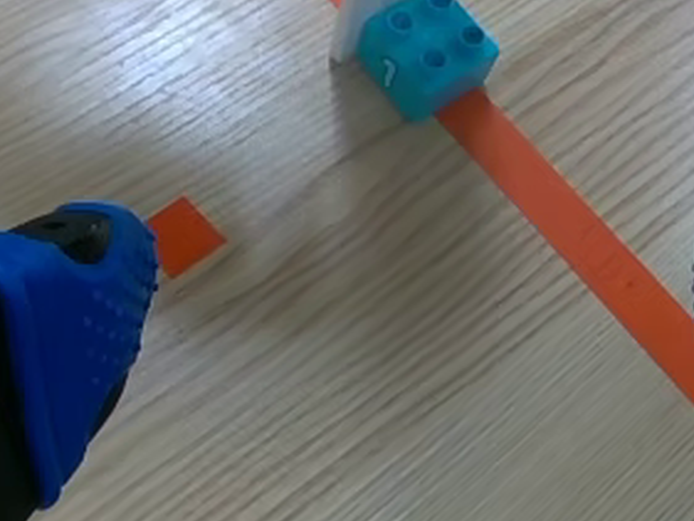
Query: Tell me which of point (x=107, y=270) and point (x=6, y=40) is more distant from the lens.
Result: Point (x=6, y=40).
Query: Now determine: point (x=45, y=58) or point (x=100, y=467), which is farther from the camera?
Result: Point (x=45, y=58).
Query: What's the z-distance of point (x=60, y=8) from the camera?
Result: About 12.1 in.
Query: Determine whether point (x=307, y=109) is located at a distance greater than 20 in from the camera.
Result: Nope.
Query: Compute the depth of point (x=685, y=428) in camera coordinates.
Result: About 11.1 in.
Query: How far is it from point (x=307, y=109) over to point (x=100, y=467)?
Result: About 4.9 in.
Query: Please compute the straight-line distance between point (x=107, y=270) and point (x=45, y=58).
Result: About 8.2 in.
